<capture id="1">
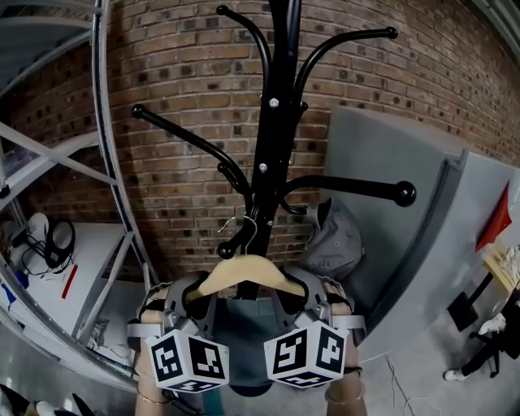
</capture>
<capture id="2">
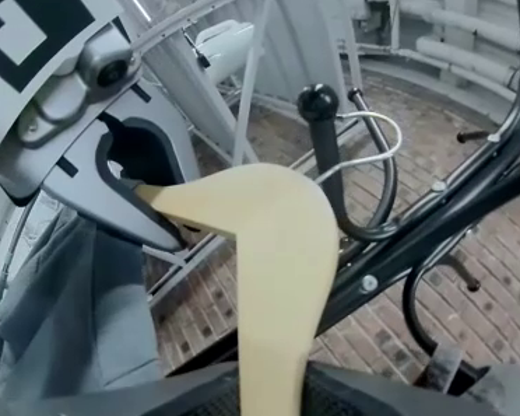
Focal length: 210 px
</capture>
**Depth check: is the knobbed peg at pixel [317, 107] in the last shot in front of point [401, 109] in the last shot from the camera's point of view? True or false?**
True

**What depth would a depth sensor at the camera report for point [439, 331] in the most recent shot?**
15.6in, roughly.

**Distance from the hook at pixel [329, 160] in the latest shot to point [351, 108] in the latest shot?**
31.9in

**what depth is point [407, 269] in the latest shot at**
Roughly 5.1in.

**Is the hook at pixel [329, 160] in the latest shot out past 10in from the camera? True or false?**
False

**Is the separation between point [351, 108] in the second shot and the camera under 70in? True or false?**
True

